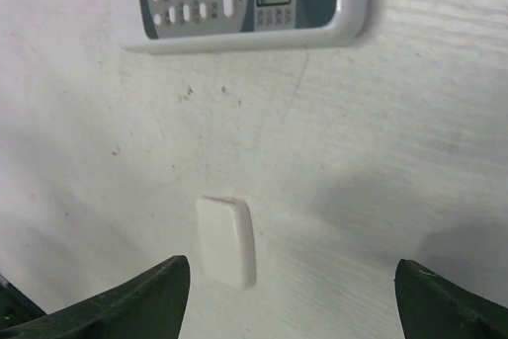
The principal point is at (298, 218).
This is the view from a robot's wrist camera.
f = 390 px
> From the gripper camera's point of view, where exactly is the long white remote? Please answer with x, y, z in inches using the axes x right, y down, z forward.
(-2.3, -3.5, 6.7)
